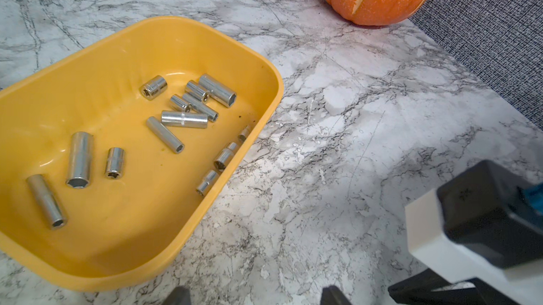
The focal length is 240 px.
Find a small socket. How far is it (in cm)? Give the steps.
Location: (153, 88)
Edge pixels: (143, 95), (164, 79)
Apparent span = √((164 − 143)² + (95 − 79)²) = 26 px
True span ≈ 2.8 cm
Distance from the camera = focal length × true span ÷ apparent span = 240 × 2.8 ÷ 26 = 25.8 cm
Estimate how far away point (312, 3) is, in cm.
48.2
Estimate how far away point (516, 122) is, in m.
0.419
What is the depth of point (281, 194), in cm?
23.8
